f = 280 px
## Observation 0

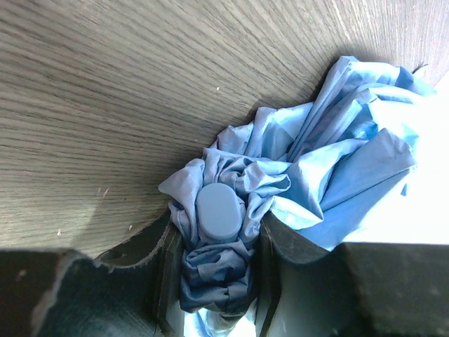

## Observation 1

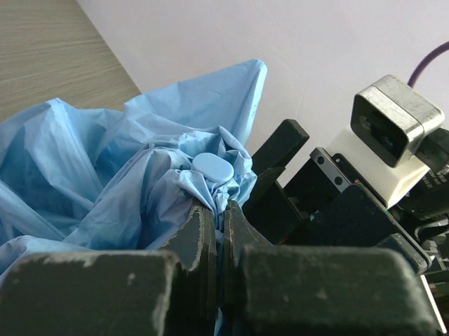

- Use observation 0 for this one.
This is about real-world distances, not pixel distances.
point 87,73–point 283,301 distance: 80mm
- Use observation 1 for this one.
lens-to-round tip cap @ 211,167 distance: 142mm
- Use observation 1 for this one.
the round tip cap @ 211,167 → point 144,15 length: 673mm
